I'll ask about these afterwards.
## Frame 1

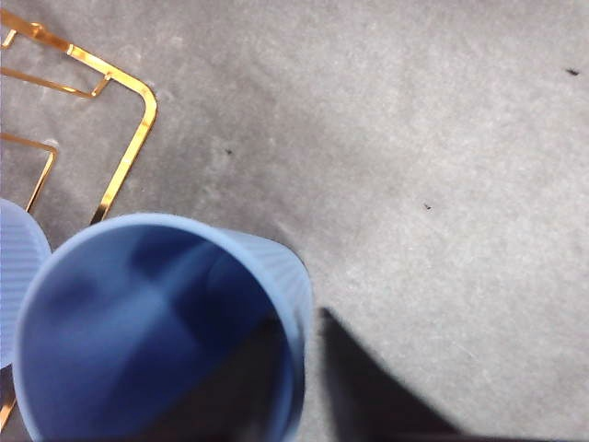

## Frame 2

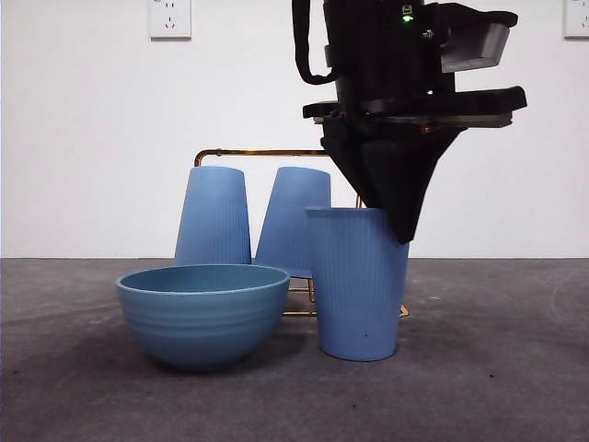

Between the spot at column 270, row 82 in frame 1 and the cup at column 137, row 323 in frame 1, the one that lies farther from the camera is the spot at column 270, row 82 in frame 1.
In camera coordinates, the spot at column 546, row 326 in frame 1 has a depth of 0.194 meters.
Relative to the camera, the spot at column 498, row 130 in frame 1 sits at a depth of 0.196 meters.
